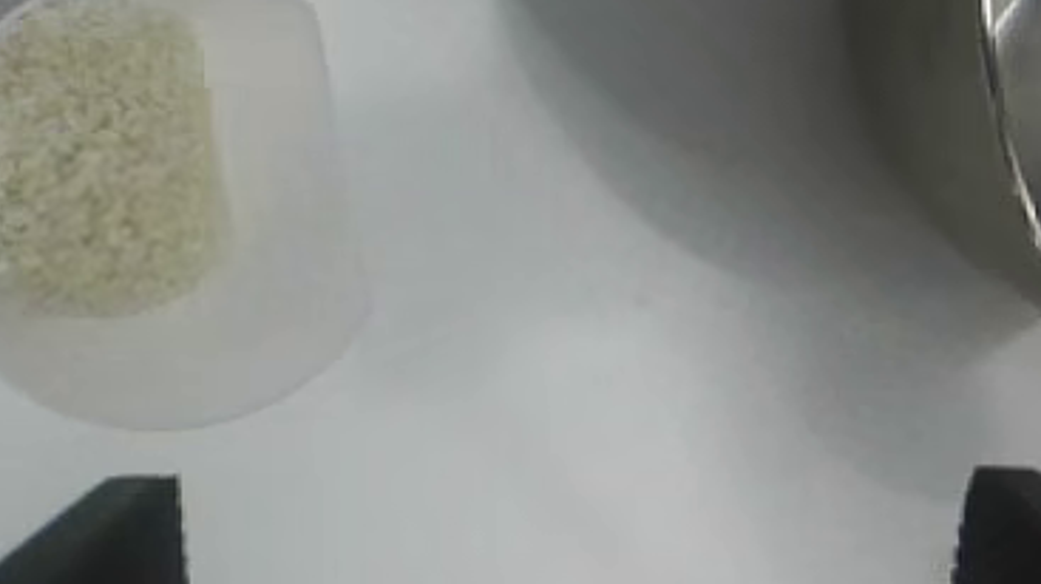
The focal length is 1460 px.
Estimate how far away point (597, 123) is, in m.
0.351
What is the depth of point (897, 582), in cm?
41.7
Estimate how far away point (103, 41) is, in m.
0.292
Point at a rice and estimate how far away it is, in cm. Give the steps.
Pixel: (78, 205)
Opposite edges: (79, 1), (79, 316)
Size in pixels = 316 − 1 = 315 px
Real size ≈ 6.3 cm
Distance from the camera = focal length × real size ÷ size in pixels = 1460 × 6.3 ÷ 315 = 29.2 cm
